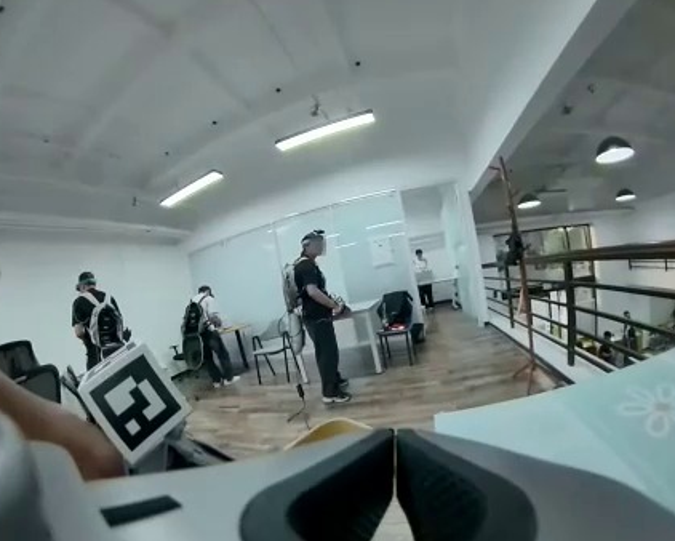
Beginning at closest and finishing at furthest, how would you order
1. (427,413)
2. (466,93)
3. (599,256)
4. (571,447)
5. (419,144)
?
(571,447)
(599,256)
(427,413)
(466,93)
(419,144)

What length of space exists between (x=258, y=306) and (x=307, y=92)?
336.9 cm

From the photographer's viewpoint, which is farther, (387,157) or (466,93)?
(387,157)

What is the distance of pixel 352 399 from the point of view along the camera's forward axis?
6.562 feet

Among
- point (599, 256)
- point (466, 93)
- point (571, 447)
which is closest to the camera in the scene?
point (571, 447)

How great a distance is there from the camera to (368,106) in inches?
127.38

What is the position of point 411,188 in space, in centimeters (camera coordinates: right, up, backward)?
(110.0, 130.1, -359.7)

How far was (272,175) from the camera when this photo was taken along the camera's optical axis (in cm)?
437.7

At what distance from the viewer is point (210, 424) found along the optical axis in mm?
2082

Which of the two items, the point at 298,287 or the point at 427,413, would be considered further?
the point at 298,287

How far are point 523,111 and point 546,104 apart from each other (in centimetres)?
18.3

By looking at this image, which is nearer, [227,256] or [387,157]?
[387,157]

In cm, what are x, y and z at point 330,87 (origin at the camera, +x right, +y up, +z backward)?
(-19.3, 241.5, -294.8)

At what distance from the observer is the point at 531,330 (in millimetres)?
1329

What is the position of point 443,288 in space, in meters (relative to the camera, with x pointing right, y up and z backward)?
(2.551, -0.403, -5.459)

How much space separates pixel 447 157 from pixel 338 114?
5.739ft

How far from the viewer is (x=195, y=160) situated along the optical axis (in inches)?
159.66

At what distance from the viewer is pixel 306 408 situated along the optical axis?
2025mm

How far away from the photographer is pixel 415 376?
6.972 ft

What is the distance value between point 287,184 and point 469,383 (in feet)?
13.332

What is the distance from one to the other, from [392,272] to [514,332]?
76.00 inches

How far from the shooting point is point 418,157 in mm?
3560

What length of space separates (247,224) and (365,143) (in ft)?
8.137
